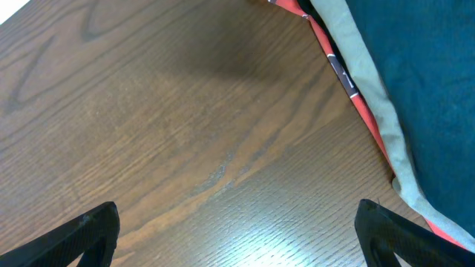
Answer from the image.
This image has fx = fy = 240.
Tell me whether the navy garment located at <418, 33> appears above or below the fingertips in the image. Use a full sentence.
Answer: In the image, the navy garment located at <418, 33> is above the fingertips.
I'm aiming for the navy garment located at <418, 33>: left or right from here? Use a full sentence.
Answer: In this image, the navy garment located at <418, 33> sits on the gripper's right.
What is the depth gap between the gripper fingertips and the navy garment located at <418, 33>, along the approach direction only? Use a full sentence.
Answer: Along the tool axis, the navy garment located at <418, 33> sits beyond the tool tip by 135 mm.
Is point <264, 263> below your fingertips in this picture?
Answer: Yes.
